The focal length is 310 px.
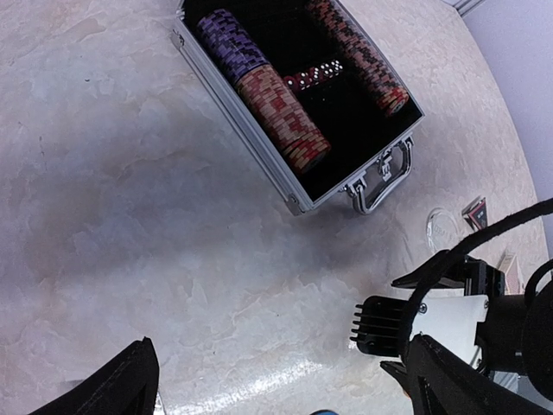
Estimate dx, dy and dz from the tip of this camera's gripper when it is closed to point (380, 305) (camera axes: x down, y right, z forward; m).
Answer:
(0.006, 0.059, 0.071)

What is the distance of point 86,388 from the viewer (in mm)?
59

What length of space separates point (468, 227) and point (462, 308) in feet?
0.849

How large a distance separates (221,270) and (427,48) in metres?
0.477

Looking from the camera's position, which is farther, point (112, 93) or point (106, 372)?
point (112, 93)

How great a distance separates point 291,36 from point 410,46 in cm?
24.3

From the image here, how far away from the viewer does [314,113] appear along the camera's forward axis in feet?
0.942

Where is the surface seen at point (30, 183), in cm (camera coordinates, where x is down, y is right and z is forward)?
(-1.9, -18.9, 18.0)

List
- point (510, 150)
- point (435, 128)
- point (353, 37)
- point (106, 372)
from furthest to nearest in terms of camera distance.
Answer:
point (510, 150) > point (435, 128) > point (353, 37) > point (106, 372)

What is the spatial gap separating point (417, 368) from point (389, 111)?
27.8 centimetres

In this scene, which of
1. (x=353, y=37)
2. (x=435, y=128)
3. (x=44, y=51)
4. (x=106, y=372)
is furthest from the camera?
(x=435, y=128)

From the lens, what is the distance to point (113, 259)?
19.7 cm

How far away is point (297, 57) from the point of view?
0.284m

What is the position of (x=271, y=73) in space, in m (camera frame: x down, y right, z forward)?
(-0.109, -0.005, 0.230)

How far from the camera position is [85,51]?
21.4 centimetres

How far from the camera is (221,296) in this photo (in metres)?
0.223

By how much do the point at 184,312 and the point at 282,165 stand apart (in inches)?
5.21

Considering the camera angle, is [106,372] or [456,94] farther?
[456,94]

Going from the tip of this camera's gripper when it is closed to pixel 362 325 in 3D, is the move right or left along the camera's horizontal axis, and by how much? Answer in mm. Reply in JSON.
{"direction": "right", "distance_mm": 48}

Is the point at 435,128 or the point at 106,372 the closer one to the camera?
the point at 106,372

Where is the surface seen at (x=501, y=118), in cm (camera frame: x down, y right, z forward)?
(-18.7, 46.6, 49.8)

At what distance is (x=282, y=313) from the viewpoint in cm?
23.8

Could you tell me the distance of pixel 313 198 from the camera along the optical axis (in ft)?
0.770

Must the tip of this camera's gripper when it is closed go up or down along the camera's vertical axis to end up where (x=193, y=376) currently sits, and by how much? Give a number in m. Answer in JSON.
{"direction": "down", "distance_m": 0.076}

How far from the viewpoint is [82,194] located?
0.196 m

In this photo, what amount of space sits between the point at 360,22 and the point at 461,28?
394 millimetres

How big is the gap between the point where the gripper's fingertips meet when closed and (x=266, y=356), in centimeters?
14.8
